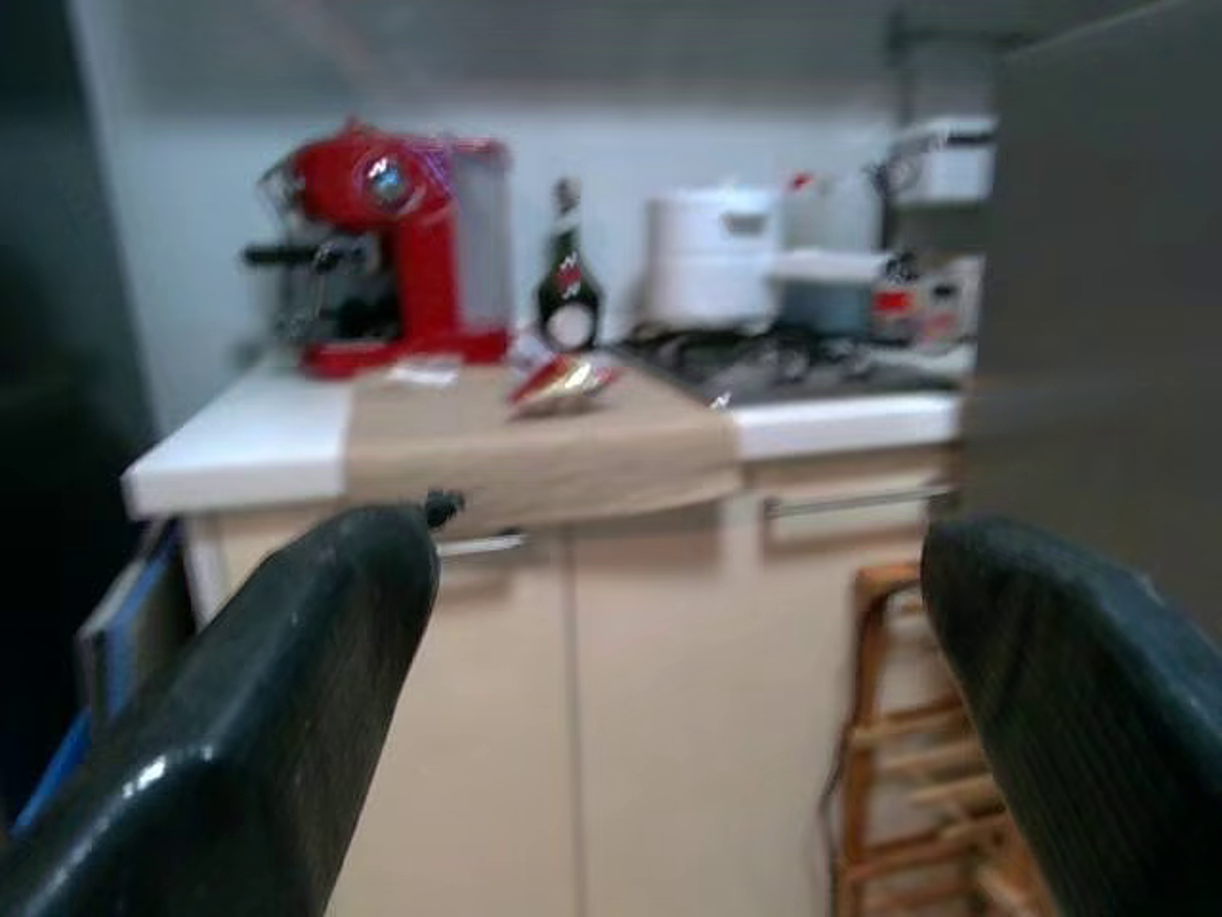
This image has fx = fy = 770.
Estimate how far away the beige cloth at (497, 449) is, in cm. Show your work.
Physical size ≈ 32.3 cm
Edge pixels: (346, 449), (736, 449)
Size in the image = 736 - 346 = 390 px
Depth = focal length × physical size / size in the image = 770 × 32.3 / 390 = 63.8 cm
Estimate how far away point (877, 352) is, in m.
1.07
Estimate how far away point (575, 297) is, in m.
1.05
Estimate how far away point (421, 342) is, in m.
0.92
